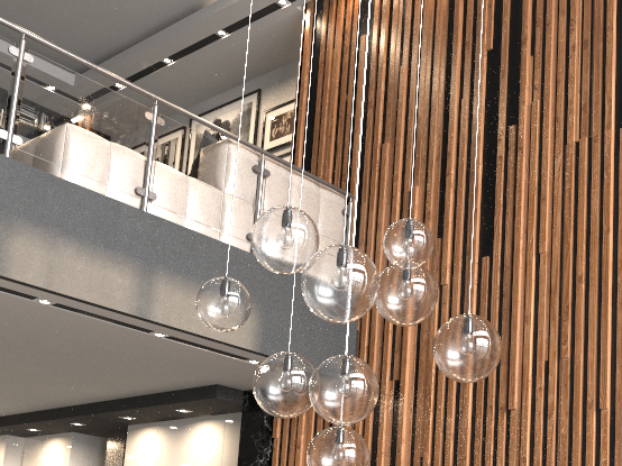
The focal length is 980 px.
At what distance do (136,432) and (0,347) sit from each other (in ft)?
7.14

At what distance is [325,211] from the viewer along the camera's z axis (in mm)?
6842

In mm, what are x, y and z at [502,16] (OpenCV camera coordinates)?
(1254, -1387, 6681)

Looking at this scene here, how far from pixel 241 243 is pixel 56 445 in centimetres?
397

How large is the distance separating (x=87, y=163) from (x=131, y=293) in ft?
2.41

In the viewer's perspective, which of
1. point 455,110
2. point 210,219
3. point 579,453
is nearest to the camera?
point 579,453

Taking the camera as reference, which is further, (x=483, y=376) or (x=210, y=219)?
(x=210, y=219)

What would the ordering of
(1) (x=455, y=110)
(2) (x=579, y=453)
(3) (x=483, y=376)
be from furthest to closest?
(1) (x=455, y=110) > (2) (x=579, y=453) > (3) (x=483, y=376)

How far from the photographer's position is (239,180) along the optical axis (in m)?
6.33

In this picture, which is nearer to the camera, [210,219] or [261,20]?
[210,219]

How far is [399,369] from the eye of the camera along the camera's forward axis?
20.8 feet

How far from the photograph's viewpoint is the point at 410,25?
7.29 metres

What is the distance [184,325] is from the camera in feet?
18.6

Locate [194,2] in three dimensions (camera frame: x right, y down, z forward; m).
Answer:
(-0.94, -1.86, 8.71)

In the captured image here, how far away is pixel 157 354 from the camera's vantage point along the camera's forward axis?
628 cm

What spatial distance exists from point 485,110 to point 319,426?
7.77 ft

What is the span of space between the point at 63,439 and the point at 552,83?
554 cm

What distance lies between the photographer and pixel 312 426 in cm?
674

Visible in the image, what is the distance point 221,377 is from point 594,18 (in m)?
3.32

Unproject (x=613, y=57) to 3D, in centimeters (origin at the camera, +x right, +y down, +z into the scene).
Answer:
(177, -101, 590)

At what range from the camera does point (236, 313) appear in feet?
10.8

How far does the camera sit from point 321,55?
790 centimetres

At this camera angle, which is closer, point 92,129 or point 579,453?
point 579,453
